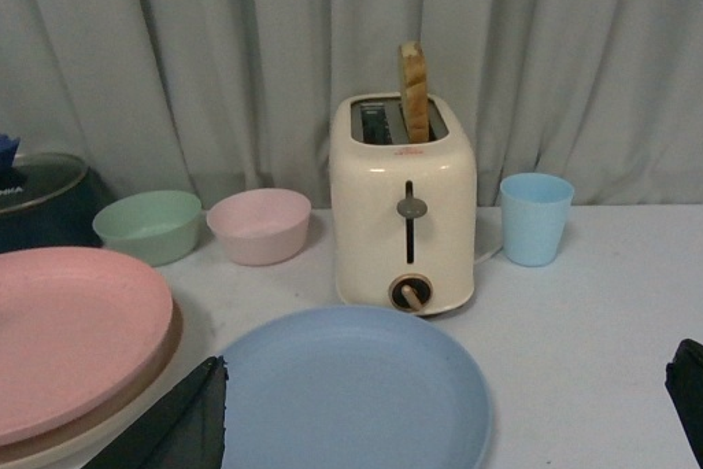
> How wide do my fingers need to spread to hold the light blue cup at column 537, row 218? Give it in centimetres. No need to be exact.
7 cm
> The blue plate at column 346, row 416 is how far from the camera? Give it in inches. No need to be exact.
16 in
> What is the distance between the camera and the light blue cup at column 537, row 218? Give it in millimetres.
560 mm
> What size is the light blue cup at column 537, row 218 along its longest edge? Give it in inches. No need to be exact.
4 in
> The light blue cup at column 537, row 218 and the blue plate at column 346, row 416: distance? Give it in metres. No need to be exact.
0.28 m
